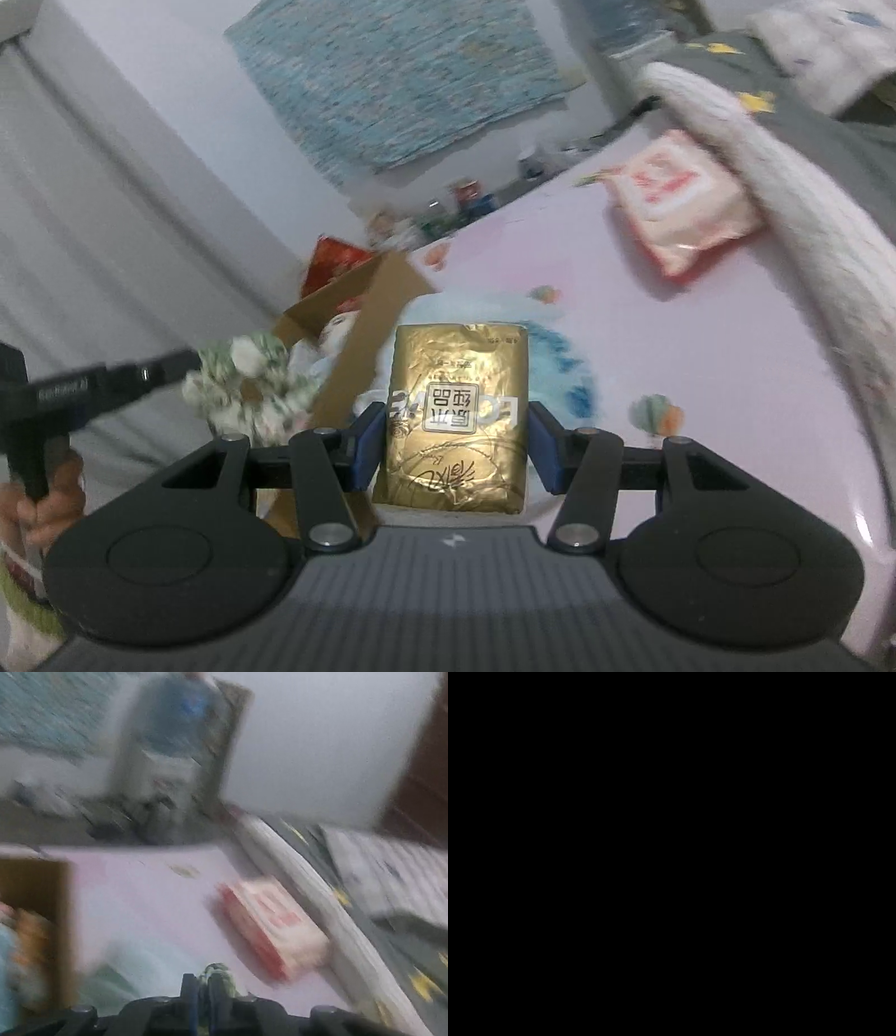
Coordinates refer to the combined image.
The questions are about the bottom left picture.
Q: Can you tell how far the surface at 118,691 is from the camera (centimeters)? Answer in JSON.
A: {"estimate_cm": 159.0}
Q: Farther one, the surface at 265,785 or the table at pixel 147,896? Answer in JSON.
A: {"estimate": "surface at 265,785"}
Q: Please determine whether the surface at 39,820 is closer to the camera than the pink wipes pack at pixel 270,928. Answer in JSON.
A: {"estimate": false}
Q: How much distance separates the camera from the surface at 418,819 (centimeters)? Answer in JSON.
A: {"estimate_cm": 258.3}
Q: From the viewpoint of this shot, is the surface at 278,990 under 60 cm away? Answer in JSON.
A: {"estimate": true}
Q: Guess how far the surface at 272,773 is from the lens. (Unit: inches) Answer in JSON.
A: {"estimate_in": 86.7}
